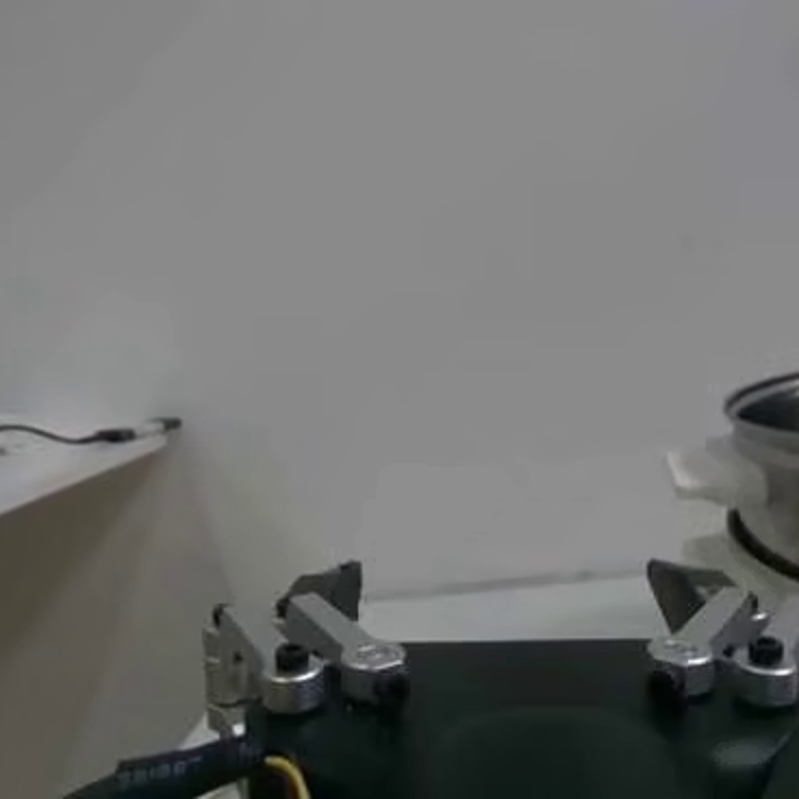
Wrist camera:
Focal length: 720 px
The white handle at (715, 476) has a depth from the camera of 37.4 cm.
To grasp the white handle at (715, 476), the gripper must open about 4.2 cm.
